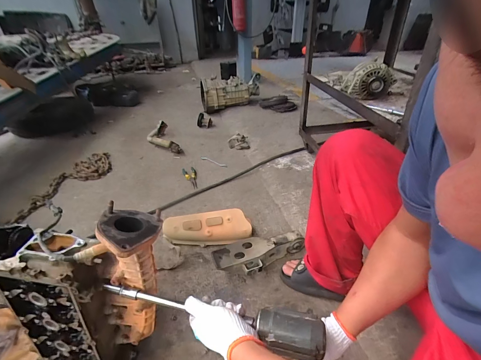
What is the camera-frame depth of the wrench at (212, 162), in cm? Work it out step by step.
Edge pixels: (201, 157), (226, 167)
Real span parallel to the image plane: about 15.8 cm
Apparent span = sqrt((226 - 201)^2 + (167 - 157)^2) = 27 px
Focal length: about 250 px
Distance = focal length * real span / apparent span = 250 * 15.8 / 27 = 146.3 cm
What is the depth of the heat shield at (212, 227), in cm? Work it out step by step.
Edge pixels: (163, 235), (251, 224)
Real span parallel to the image plane: about 32.7 cm
Apparent span = sqrt((251 - 163)^2 + (235 - 224)^2) = 89 px
Distance = focal length * real span / apparent span = 250 * 32.7 / 89 = 91.9 cm
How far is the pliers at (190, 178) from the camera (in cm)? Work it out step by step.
Edge pixels: (183, 168), (197, 188)
Real span parallel to the image plane: about 12.8 cm
Apparent span = sqrt((197 - 183)^2 + (188 - 168)^2) = 24 px
Distance = focal length * real span / apparent span = 250 * 12.8 / 24 = 133.3 cm
